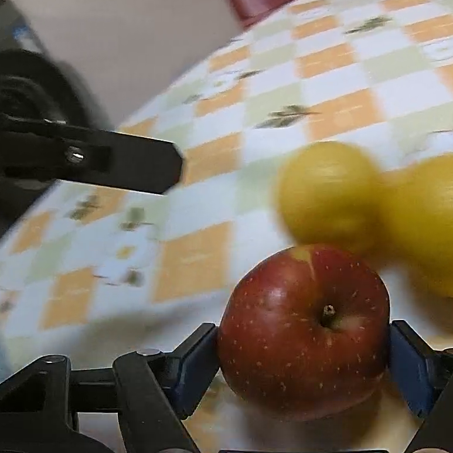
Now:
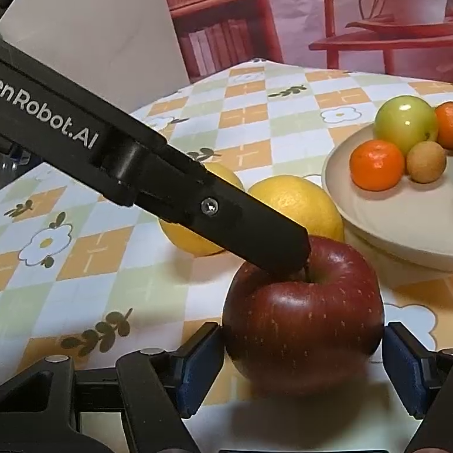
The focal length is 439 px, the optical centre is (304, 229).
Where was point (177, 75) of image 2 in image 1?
[226, 22]
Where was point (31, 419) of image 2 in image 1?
on the gripper
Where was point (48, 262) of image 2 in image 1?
[136, 280]
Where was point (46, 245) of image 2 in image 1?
[126, 256]
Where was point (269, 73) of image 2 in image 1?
[338, 6]
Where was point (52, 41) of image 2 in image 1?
[80, 11]
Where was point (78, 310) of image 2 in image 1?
hidden
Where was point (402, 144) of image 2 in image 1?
out of view
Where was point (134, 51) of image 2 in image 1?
[171, 3]
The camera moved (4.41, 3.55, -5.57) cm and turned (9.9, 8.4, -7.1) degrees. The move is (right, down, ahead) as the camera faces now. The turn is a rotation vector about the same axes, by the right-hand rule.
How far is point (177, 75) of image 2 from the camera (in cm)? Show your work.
Match in image 1: (226, 22)
Lens distortion: too large to triangulate
Estimated depth: about 120.8 cm
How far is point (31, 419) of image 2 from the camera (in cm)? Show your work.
Match in image 1: it moves with the camera, so can't triangulate
Estimated depth: about 6.0 cm
